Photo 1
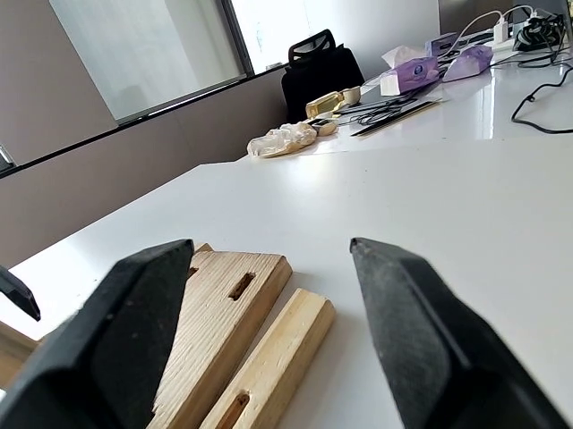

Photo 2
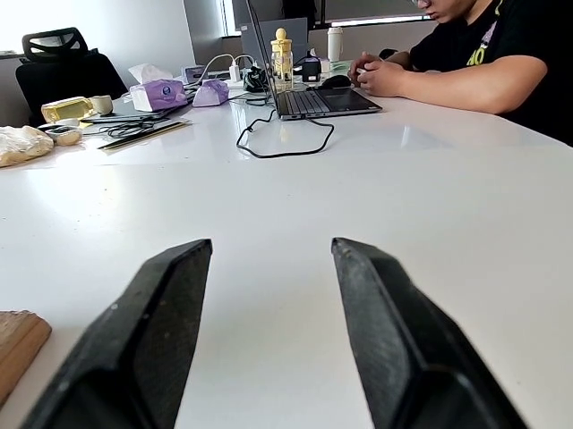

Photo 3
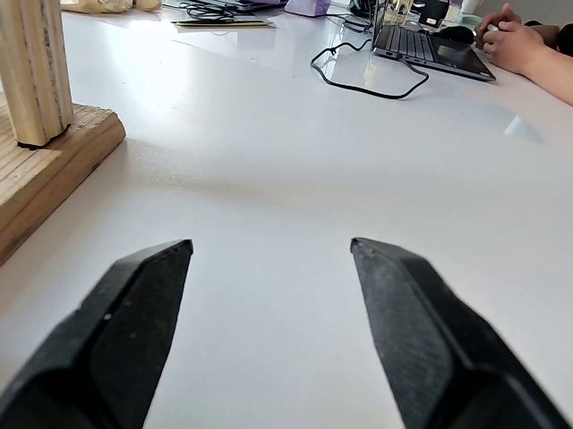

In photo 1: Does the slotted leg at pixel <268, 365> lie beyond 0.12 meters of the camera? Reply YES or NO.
YES
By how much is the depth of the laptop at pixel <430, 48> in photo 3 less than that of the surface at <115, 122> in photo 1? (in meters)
0.748
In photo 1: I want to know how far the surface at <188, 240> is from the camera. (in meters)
0.103
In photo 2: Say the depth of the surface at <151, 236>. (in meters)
0.283
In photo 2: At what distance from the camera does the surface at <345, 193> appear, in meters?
0.329
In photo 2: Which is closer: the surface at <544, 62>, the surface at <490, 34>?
surface at <544, 62>
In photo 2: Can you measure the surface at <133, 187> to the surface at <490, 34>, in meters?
0.891
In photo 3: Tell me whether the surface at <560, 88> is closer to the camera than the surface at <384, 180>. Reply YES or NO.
NO
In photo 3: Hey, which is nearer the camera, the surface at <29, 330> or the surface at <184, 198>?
surface at <29, 330>
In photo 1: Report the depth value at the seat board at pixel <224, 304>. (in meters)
0.247
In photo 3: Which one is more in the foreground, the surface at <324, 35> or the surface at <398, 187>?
surface at <398, 187>
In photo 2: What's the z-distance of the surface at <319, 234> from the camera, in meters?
0.268
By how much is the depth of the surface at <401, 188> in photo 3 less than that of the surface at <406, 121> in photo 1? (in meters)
0.367
